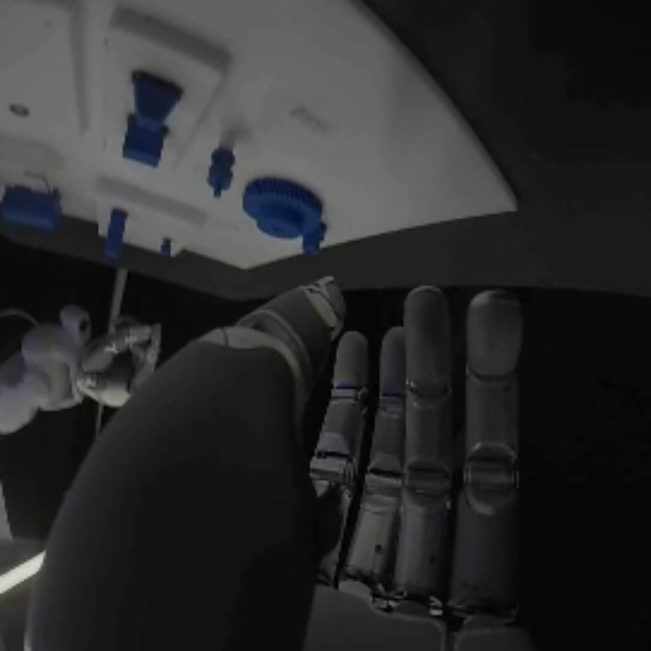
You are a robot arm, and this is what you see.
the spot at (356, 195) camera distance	20 cm
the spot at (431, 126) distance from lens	13 cm
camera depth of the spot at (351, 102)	13 cm
